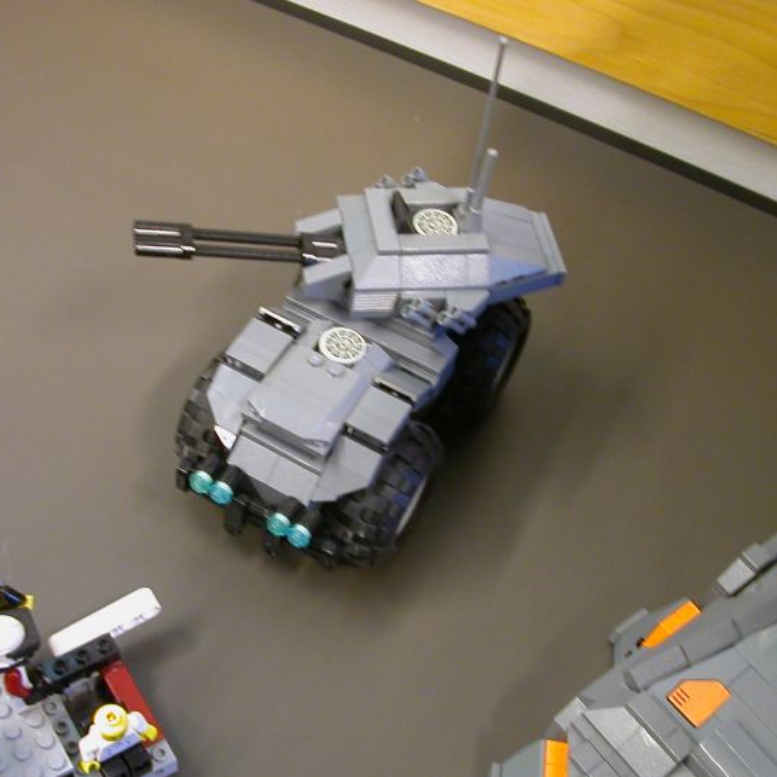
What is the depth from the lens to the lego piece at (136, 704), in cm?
39.0
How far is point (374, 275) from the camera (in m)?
0.351
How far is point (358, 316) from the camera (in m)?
0.351
